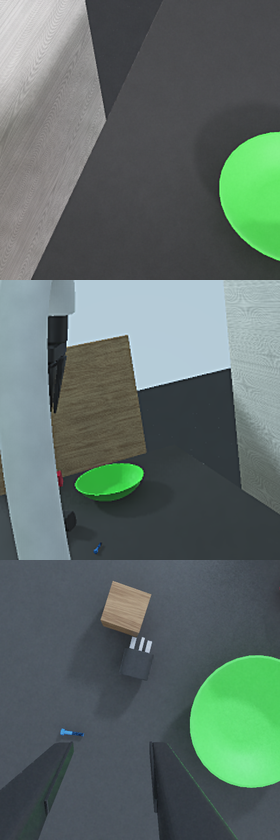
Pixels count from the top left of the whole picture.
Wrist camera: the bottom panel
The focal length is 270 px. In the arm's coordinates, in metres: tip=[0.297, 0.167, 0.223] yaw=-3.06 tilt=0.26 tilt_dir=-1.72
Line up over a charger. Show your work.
Charger: pixel (137, 660)
Going straight down, the gripper lands at: (118, 689)
Gap right in the image ≈ 0.025 m
Gap up in the image ≈ 0.040 m
Image right, in the arm's axes = (cos(yaw), sin(yaw)) = (cos(-3.06), sin(-3.06)) = (-0.997, -0.082)
Image up, in the arm's axes = (-sin(yaw), cos(yaw)) = (0.082, -0.997)
Move = gap right * image right + gap up * image up = 0.025 * (-0.997, -0.082) + 0.040 * (0.082, -0.997) = (-0.022, -0.042) m
New position = tip + move = (0.297, 0.167) + (-0.022, -0.042) = (0.275, 0.125) m
Distance to move = sqrt((-0.022)^2 + (-0.042)^2) = 0.047 m
Lined up before moving (within 0.02 m)? 0.047 >= 0.02, so no
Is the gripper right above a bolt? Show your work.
Bolt: pixel (70, 733)
Going straight down, the gripper lands at: (118, 689)
Gap right in the image ≈ -0.065 m
Gap up in the image ≈ -0.061 m
Image right, in the arm's axes = (cos(yaw), sin(yaw)) = (cos(-3.06), sin(-3.06)) = (-0.997, -0.082)
Image up, in the arm's axes = (-sin(yaw), cos(yaw)) = (0.082, -0.997)
Move = gap right * image right + gap up * image up = -0.065 * (-0.997, -0.082) + (-0.061) * (0.082, -0.997) = (0.060, 0.066) m
New position = tip + move = (0.297, 0.167) + (0.060, 0.066) = (0.357, 0.233) m
Distance to move = sqrt(0.060^2 + 0.066^2) = 0.089 m
Lined up (within 0.02 m)? 0.089 >= 0.02, so no
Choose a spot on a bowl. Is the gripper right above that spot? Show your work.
Bowl: pixel (254, 721)
Going straight down, the gripper lands at: (118, 689)
Gap right in the image ≈ 0.202 m
Gap up in the image ≈ -0.048 m
Image right, in the arm's axes = (cos(yaw), sin(yaw)) = (cos(-3.06), sin(-3.06)) = (-0.997, -0.082)
Image up, in the arm's axes = (-sin(yaw), cos(yaw)) = (0.082, -0.997)
Move = gap right * image right + gap up * image up = 0.202 * (-0.997, -0.082) + (-0.048) * (0.082, -0.997) = (-0.205, 0.031) m
New position = tip + move = (0.297, 0.167) + (-0.205, 0.031) = (0.092, 0.198) m
Distance to move = sqrt((-0.205)^2 + 0.031^2) = 0.207 m
Lined up (within 0.02 m)? 0.207 >= 0.02, so no
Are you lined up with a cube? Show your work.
Cube: pixel (124, 609)
Going straight down, the gripper lands at: (118, 689)
Gap right in the image ≈ 0.009 m
Gap up in the image ≈ 0.103 m
Image right, in the arm's axes = (cos(yaw), sin(yaw)) = (cos(-3.06), sin(-3.06)) = (-0.997, -0.082)
Image up, in the arm's axes = (-sin(yaw), cos(yaw)) = (0.082, -0.997)
Move = gap right * image right + gap up * image up = 0.009 * (-0.997, -0.082) + 0.103 * (0.082, -0.997) = (-0.001, -0.103) m
New position = tip + move = (0.297, 0.167) + (-0.001, -0.103) = (0.296, 0.064) m
Distance to move = sqrt((-0.001)^2 + (-0.103)^2) = 0.103 m
Lined up (within 0.02 m)? 0.103 >= 0.02, so no
